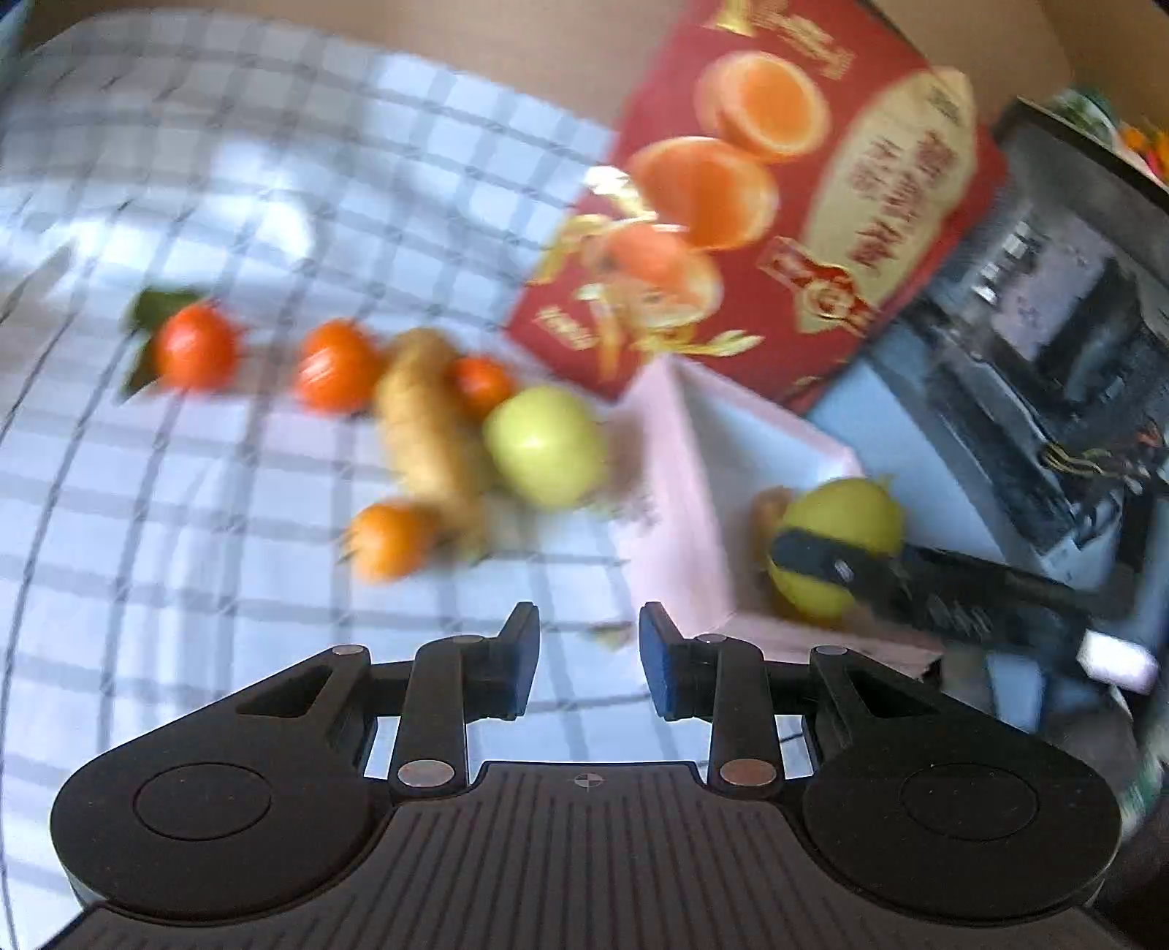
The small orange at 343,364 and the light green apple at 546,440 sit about 4 inches from each other.
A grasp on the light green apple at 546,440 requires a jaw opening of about 2 inches.
